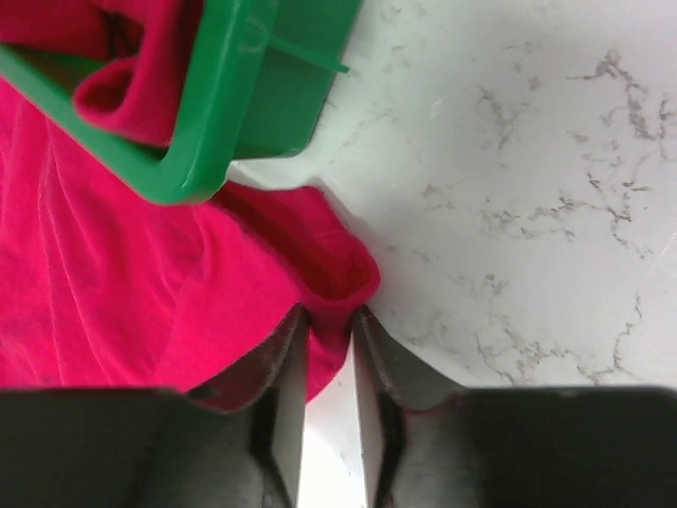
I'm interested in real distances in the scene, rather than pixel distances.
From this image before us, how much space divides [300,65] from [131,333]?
0.558ft

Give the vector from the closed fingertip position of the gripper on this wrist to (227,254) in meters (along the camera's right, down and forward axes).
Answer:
(-0.042, -0.021, 0.019)

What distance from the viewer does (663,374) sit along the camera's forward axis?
0.104 m

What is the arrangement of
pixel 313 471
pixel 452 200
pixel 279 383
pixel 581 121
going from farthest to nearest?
pixel 313 471 → pixel 452 200 → pixel 581 121 → pixel 279 383

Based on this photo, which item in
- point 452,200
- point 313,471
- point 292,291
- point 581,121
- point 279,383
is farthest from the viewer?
point 313,471

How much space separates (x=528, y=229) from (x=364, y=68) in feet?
0.244

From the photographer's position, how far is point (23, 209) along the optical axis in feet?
0.899

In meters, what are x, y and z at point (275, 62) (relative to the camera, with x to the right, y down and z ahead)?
(-0.016, -0.050, 0.108)

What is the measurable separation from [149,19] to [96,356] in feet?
0.670

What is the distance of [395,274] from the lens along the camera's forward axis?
0.143 metres

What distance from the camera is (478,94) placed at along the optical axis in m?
0.119

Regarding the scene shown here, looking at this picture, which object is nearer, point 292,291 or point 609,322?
point 609,322

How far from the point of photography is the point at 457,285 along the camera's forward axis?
131 millimetres

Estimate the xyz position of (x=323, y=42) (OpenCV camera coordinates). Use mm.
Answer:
(-4, -62, 121)

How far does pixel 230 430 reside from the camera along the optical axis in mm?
48

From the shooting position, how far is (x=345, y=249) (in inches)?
5.83

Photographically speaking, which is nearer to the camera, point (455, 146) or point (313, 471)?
point (455, 146)

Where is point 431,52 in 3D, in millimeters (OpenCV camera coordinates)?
(29, -62, 125)

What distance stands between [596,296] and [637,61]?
5.9 cm

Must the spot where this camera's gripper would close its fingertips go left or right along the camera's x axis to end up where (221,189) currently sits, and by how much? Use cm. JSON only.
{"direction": "left", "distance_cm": 4.6}

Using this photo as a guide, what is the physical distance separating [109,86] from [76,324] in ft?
0.592

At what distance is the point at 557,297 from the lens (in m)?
0.115

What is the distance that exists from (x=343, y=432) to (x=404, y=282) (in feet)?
0.227

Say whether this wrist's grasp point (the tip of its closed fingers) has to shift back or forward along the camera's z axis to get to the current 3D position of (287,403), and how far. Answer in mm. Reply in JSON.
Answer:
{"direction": "back", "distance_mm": 52}

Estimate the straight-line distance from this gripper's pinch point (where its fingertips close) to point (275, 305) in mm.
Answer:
25

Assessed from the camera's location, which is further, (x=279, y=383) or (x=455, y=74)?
(x=455, y=74)

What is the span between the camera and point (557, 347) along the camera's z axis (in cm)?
11.7
